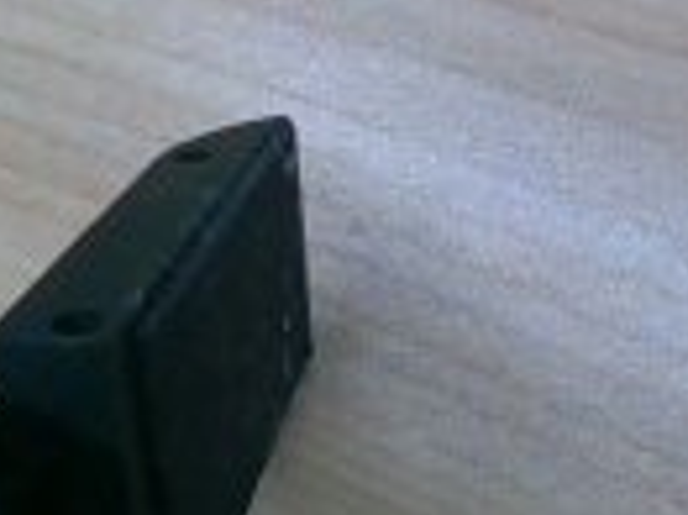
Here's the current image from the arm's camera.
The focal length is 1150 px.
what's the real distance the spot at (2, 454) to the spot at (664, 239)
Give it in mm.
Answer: Estimated: 63 millimetres.
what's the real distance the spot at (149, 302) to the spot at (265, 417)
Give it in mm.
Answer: Estimated: 22 millimetres.
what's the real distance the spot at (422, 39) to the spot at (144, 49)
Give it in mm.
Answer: Estimated: 29 millimetres.
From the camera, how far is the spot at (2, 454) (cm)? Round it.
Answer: I'd say 7 centimetres.
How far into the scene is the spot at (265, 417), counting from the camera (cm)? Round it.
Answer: The depth is 9 centimetres.
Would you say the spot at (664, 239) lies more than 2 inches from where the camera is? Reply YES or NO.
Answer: YES
